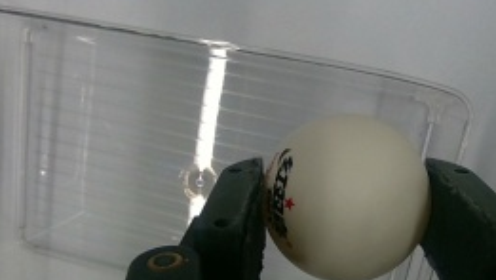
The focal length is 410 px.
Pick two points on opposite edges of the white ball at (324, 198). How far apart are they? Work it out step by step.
Actual span ≈ 3.3 cm
Endpoints: (267, 198), (428, 198)
Span in pixels = 428 − 267 = 161 px
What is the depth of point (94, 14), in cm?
24.6
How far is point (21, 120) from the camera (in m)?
0.267
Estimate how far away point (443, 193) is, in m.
0.081
